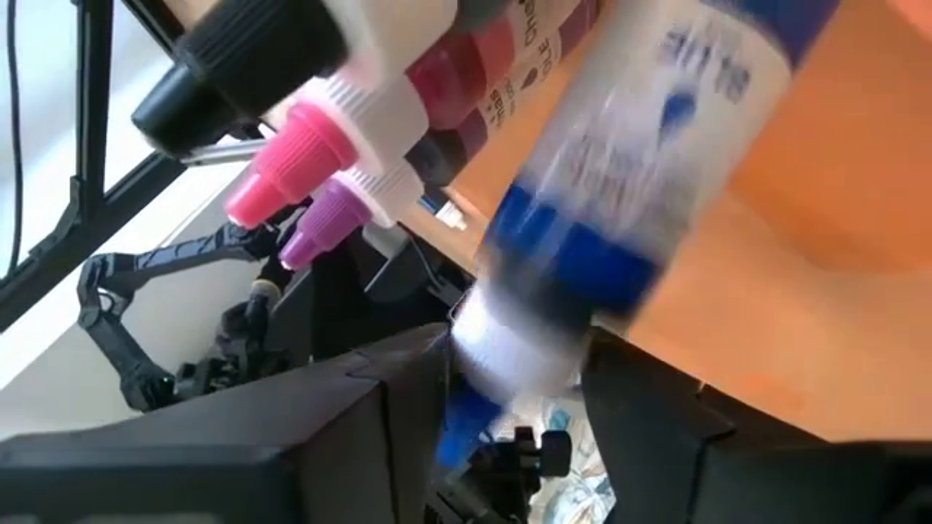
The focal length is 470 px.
### What's the planar correction from the current tool axis to the blue-labelled food coloring bottle located at x=626, y=160, in centimetres? Use signs: + is right and up.
(+1.3, +4.5)

